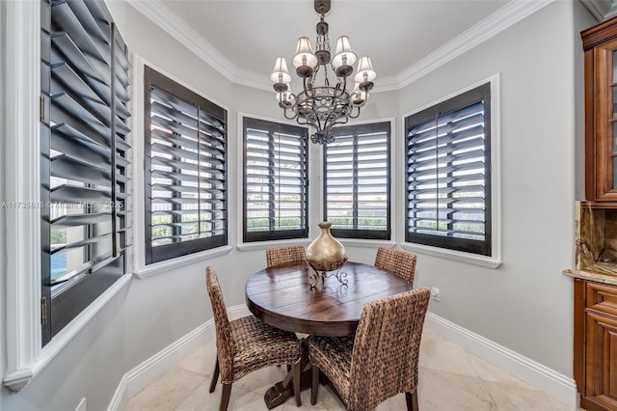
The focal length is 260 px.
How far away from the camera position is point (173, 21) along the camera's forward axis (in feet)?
6.83

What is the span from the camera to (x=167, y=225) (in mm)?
2096

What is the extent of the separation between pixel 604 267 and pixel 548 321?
0.50 meters

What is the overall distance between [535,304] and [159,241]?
9.54 ft

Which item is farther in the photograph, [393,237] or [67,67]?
[393,237]

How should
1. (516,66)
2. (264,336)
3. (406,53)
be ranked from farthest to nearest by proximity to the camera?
(406,53), (516,66), (264,336)

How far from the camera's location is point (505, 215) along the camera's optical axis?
2096mm

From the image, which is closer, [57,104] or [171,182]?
[57,104]

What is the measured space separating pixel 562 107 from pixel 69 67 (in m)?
2.78

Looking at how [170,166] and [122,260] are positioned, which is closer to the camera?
[122,260]

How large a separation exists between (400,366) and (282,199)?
2.21m

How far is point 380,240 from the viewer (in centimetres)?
313

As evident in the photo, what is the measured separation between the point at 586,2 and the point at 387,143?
69.9 inches

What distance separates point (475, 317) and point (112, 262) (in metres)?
2.84

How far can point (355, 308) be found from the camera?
149cm

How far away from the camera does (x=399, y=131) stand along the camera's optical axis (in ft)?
10.0

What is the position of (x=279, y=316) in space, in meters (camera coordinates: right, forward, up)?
(-0.16, 1.42, -0.61)

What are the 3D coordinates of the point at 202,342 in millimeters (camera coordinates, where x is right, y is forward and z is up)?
(-1005, 2457, -1298)

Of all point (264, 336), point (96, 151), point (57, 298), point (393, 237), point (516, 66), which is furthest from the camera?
point (393, 237)

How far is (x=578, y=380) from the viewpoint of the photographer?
5.51 ft

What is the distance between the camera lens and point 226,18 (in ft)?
6.97

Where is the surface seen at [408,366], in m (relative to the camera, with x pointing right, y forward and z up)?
(0.54, 1.39, -0.86)

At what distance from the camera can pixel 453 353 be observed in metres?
2.30
